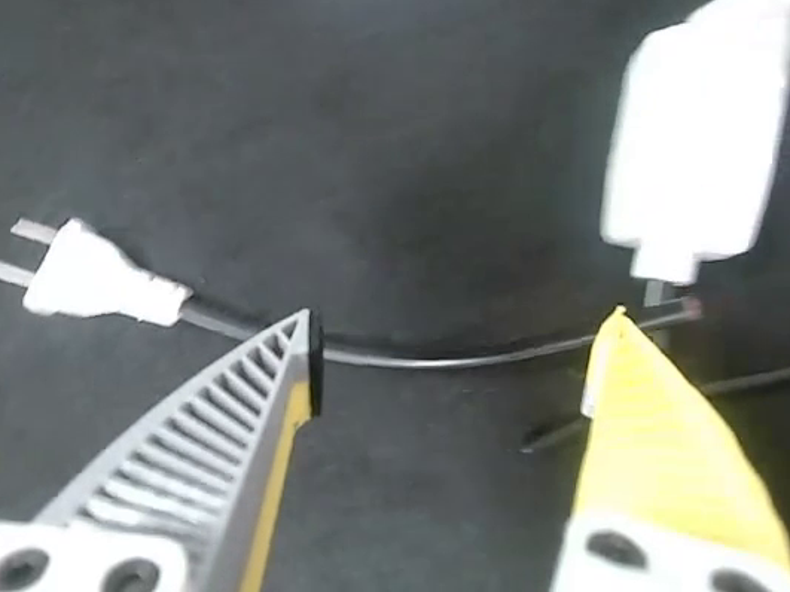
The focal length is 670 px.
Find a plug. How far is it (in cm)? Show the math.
Position in the image: (85, 278)
Opposite edges: (69, 315), (113, 244)
Apparent span = √((113 − 69)² + (315 − 244)²) = 84 px
Real span ≈ 2.3 cm
Distance = focal length × real span ÷ apparent span = 670 × 2.3 ÷ 84 = 18.3 cm
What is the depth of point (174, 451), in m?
0.091
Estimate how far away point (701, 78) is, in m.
0.150
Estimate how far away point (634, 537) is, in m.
0.071
